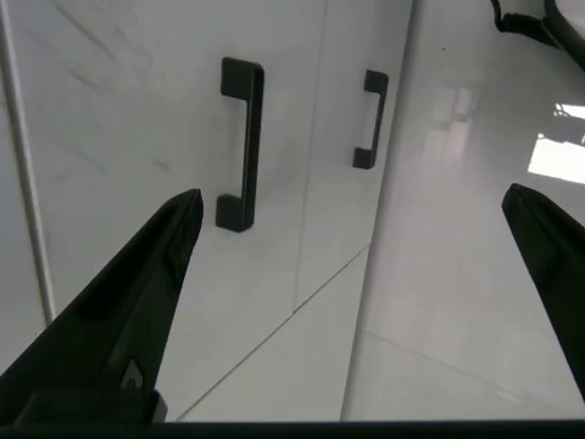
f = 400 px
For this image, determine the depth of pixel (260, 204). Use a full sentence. The range from the camera to pixel (260, 204) is 0.260 meters.
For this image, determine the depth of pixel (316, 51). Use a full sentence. The range from the camera to pixel (316, 51) is 0.268 meters.
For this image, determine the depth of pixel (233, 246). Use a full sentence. The range from the camera to pixel (233, 246) is 0.249 meters.
